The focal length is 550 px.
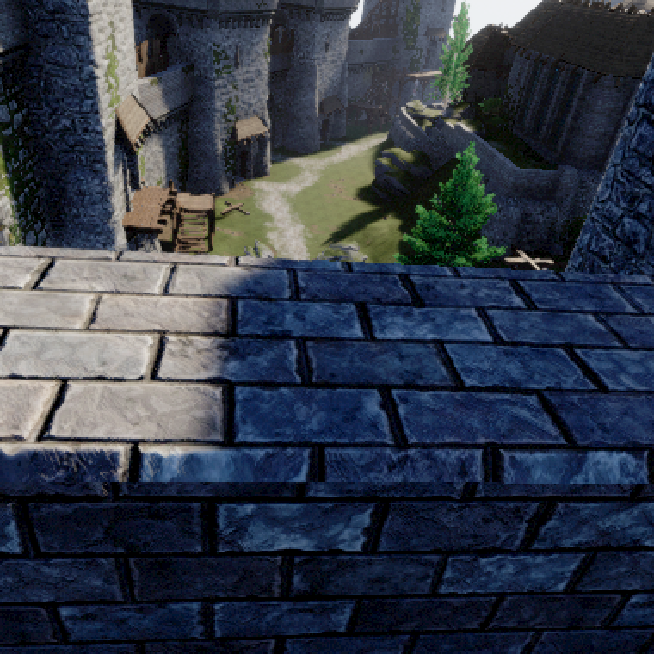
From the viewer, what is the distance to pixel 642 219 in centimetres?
883

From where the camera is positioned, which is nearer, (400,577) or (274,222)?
(400,577)

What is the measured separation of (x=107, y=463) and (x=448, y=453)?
0.70m

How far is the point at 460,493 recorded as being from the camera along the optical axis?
1.17m

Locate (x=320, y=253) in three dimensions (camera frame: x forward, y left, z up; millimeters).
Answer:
(42603, 563, 5390)

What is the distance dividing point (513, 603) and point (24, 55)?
27219 millimetres

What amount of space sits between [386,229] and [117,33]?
2556 centimetres

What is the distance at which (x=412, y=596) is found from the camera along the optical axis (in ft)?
4.51

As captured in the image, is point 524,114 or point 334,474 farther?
point 524,114

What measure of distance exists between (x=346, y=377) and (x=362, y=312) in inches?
13.1

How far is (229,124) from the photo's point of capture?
5091 cm

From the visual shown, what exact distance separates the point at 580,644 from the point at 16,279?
198 cm

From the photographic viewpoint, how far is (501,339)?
5.19 ft

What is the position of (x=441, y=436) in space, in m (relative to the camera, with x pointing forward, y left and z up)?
(1.20, -0.25, -0.24)

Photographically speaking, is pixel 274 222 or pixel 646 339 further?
pixel 274 222

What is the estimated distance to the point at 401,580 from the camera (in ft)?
4.37

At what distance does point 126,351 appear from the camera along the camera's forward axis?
1330 mm

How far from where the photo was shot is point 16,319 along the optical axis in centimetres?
140

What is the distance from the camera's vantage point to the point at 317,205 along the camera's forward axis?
172ft

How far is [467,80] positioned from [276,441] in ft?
216

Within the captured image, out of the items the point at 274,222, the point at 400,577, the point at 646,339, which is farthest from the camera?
the point at 274,222

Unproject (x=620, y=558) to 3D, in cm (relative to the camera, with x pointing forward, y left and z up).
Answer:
(138, -73, -59)

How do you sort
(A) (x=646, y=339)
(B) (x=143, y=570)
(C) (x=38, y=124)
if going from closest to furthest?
(B) (x=143, y=570), (A) (x=646, y=339), (C) (x=38, y=124)
